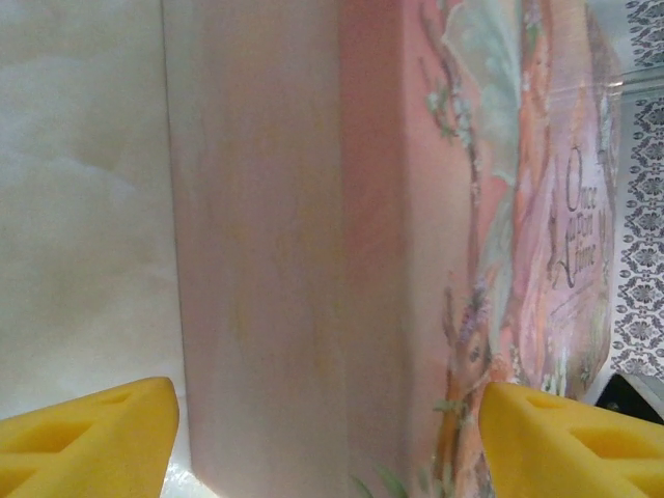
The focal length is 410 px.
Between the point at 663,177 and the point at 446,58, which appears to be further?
the point at 663,177

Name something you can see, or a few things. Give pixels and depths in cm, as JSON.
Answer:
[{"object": "pink box", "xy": [415, 259], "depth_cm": 7.3}]

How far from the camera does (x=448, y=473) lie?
87mm

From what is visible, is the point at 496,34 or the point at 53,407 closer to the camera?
the point at 53,407

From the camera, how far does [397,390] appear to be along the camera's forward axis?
2.93 inches

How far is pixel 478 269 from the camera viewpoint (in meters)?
0.10

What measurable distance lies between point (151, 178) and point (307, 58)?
0.215 feet

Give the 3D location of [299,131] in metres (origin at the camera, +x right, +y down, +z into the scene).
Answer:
(-0.005, -0.025, 0.084)

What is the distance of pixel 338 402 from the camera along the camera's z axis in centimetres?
8.4

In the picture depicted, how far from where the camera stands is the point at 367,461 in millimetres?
81

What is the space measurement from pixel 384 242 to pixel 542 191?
8.9cm

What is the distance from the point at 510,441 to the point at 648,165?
0.80m

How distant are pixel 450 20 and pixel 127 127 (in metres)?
0.09

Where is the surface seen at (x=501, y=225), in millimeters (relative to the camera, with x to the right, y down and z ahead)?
(46, -7, 105)

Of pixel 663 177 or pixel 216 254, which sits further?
pixel 663 177

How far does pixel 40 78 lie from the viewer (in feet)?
0.33

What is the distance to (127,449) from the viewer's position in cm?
7.3

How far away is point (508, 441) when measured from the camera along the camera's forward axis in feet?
0.27
